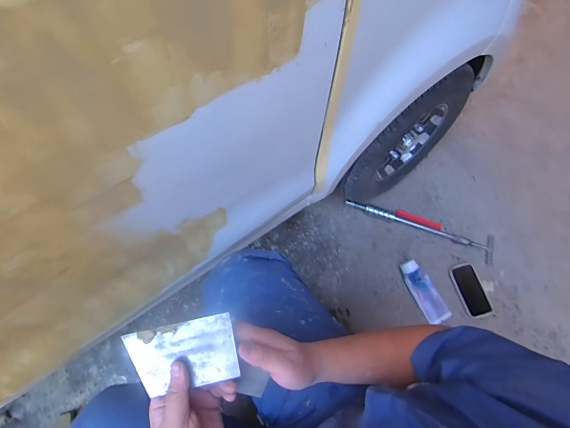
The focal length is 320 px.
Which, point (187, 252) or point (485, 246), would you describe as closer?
point (187, 252)

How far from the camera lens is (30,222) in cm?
32.3

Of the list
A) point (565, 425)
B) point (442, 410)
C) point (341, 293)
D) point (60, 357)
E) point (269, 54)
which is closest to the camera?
point (565, 425)

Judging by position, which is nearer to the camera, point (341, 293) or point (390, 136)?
point (390, 136)

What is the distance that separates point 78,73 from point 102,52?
2.5cm

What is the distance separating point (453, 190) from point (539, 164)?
41.1 cm

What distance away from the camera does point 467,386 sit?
0.30 m

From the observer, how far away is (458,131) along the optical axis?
118.6cm

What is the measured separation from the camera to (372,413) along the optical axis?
0.35 m

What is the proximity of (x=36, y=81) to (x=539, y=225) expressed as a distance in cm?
142.5

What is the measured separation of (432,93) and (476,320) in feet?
2.27

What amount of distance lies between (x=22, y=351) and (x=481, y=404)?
632mm

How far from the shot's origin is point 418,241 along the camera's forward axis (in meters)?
1.07

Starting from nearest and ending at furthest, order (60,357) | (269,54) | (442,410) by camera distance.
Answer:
(442,410) < (269,54) < (60,357)

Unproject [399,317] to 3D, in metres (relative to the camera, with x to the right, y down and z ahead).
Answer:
(0.348, 0.312, 0.977)

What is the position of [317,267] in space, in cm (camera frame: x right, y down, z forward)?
(10.2, 16.9, 101.8)

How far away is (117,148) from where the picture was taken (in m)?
0.32

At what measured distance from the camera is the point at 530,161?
123.4cm

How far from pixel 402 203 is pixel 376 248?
0.597 ft

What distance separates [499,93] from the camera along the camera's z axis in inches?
51.94

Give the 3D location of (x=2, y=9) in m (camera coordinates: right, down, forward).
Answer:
(-0.174, -0.126, 0.199)

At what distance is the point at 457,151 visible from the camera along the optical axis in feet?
3.80

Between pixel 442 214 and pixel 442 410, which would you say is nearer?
pixel 442 410
